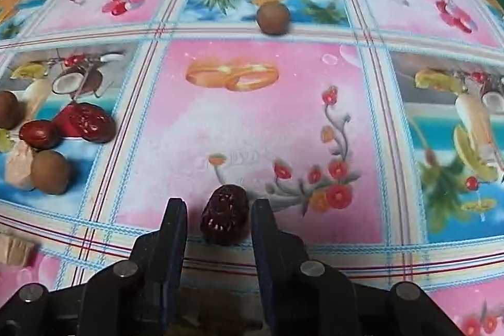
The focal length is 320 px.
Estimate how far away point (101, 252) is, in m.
0.131
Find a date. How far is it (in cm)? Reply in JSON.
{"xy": [223, 214], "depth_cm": 12.4}
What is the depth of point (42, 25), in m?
0.257
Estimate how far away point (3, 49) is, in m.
0.246
